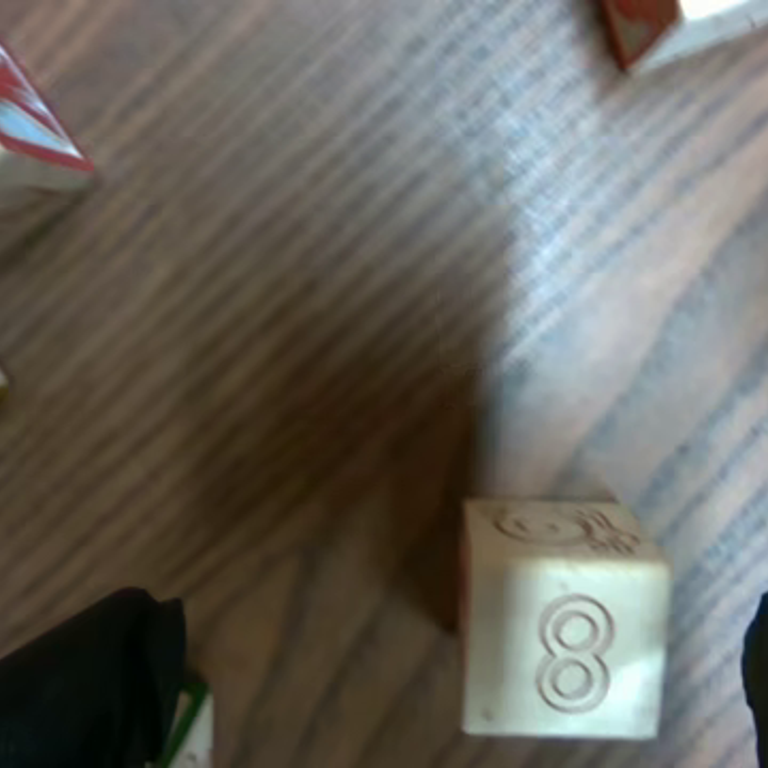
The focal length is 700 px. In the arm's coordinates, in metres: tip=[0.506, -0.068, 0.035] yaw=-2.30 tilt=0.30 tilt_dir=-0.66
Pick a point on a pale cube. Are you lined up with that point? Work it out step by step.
Pale cube: pixel (566, 600)
Spot straight below the gripper: (436, 528)
Error right in the picture ≈ 0.020 m
Error up in the picture ≈ 0.000 m
Picture right, in the arm's axes = (cos(yaw), sin(yaw)) = (cos(-2.30), sin(-2.30)) = (-0.666, -0.746)
Picture up, in the arm's axes = (-sin(yaw), cos(yaw)) = (0.746, -0.666)
Move = error right × picture right + error up × picture up = 0.020 × (-0.666, -0.746) + 0.000 × (0.746, -0.666) = (-0.013, -0.015) m
Goal = tip + move = (0.506, -0.068) + (-0.013, -0.015) = (0.493, -0.083) m
Distance to move = √((-0.013)² + (-0.015)²) = 0.01985 m
Lined up (within 0.02 m)? 0.01985 < 0.02, so yes
